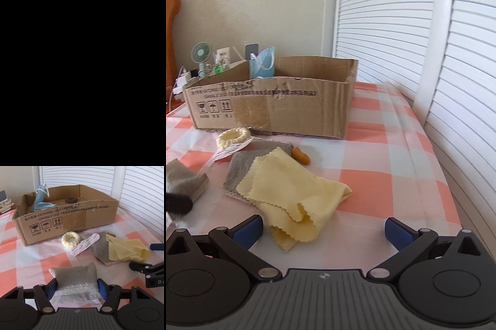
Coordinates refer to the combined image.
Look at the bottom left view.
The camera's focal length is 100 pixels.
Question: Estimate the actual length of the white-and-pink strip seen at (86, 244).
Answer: 68 millimeters

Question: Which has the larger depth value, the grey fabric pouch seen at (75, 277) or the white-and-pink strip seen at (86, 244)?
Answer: the white-and-pink strip

